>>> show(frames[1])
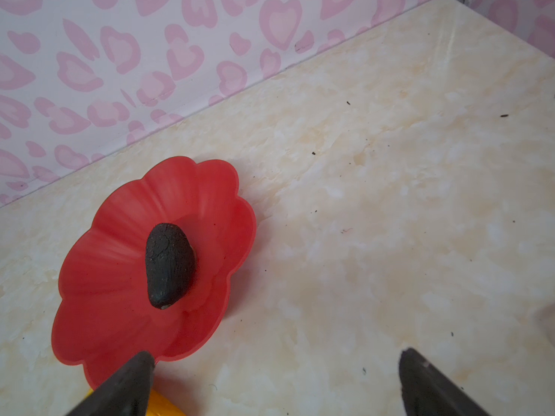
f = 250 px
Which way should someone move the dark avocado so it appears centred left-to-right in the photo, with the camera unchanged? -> Right.
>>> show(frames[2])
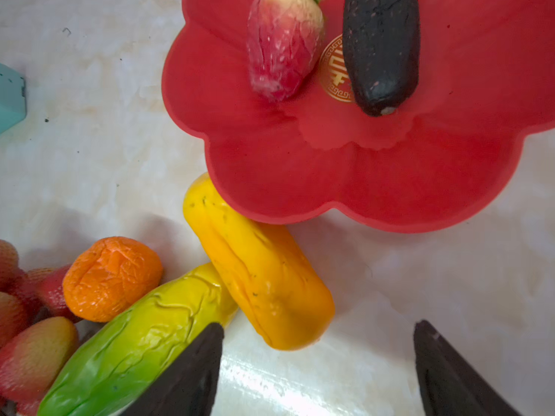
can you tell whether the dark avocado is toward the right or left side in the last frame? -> Right.
